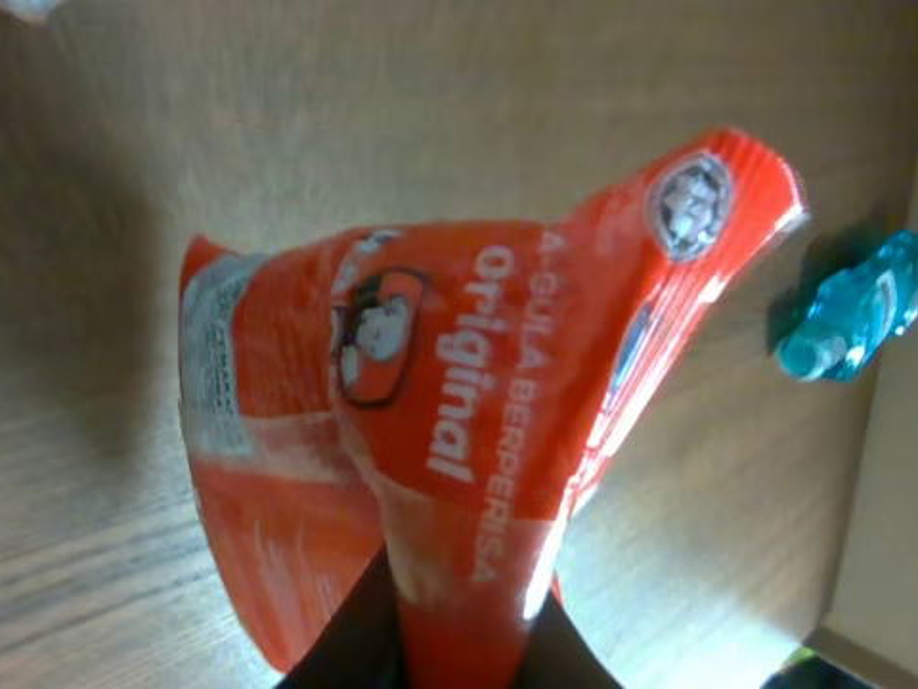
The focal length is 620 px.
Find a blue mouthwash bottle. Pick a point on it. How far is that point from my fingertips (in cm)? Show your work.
Where the fingertips would meet: at (446, 570), depth ~ 9.5 cm
Blue mouthwash bottle: at (871, 297), depth ~ 41.4 cm
Ahead = object depth - fingertip depth = 41.4 - 9.5 = 31.9 cm
Right of the fingertips ~ 28.5 cm
Down from the fingertips ~ -6.5 cm
Distance = sqrt(ahead**2 + right**2 + down**2) = sqrt(31.9**2 + 28.5**2 + (-6.5)**2) = 43.3 cm
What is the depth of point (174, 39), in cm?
16.4
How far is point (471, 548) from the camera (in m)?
0.069
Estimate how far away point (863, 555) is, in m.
0.609
